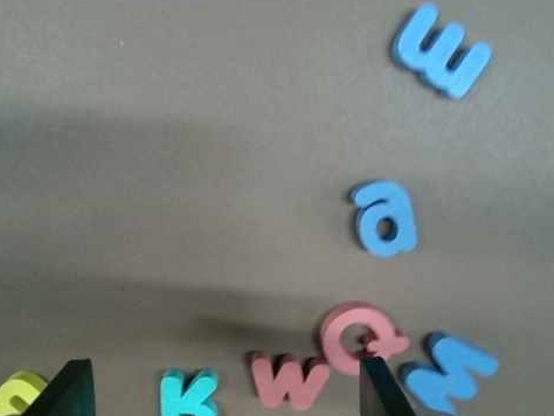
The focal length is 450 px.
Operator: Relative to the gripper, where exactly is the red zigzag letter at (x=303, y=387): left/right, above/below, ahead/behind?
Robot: 3.2 cm to the right, then 3.2 cm down, then 4.1 cm forward
